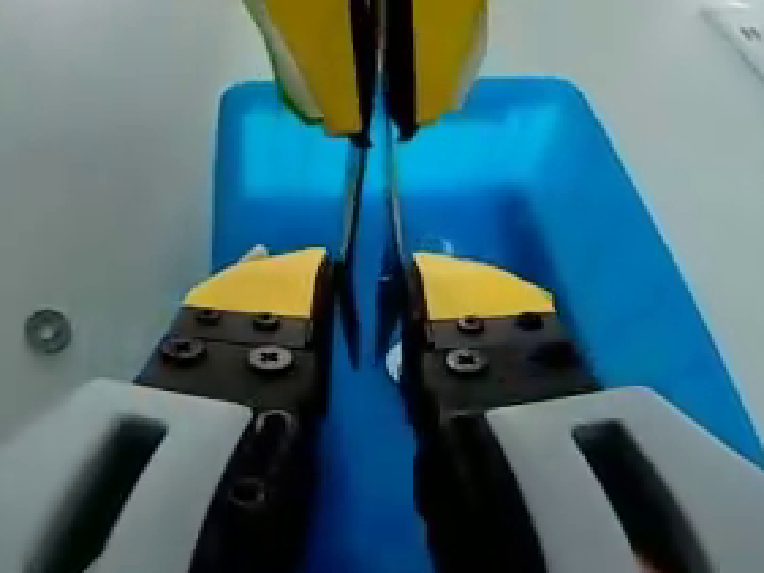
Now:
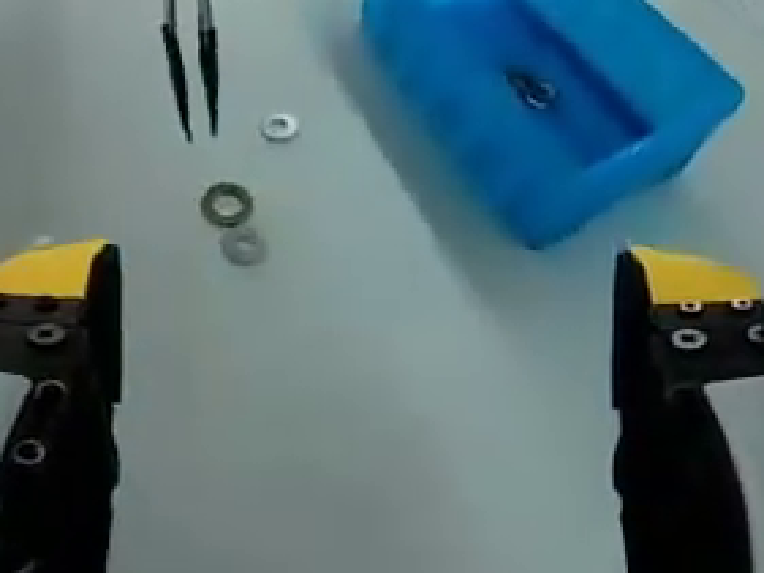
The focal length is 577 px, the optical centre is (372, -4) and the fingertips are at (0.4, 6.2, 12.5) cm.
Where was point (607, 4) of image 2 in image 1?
[620, 233]
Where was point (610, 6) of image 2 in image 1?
[622, 238]
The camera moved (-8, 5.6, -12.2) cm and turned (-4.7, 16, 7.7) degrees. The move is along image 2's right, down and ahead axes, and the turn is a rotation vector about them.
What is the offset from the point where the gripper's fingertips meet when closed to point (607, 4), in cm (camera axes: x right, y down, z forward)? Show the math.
Match in image 1: (620, 233)
Lens distortion: too large to triangulate
Depth by eye ~ 29.0 cm
Right of the camera ~ 12.6 cm
Down from the camera ~ 0.4 cm
Offset = (right, down, depth) - fingertips = (12.6, 0.4, 29.0) - (0.4, 6.2, 12.5) = (12.2, -5.8, 16.5) cm
Between the fingers? no
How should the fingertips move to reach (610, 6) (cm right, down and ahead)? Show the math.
Match in image 1: (622, 238)
Lens distortion: too large to triangulate
Depth by eye ~ 28.7 cm
Right of the camera ~ 12.6 cm
Down from the camera ~ 0.5 cm
Offset = (right, down, depth) - fingertips = (12.6, 0.5, 28.7) - (0.4, 6.2, 12.5) = (12.2, -5.7, 16.2) cm
Between the fingers? no
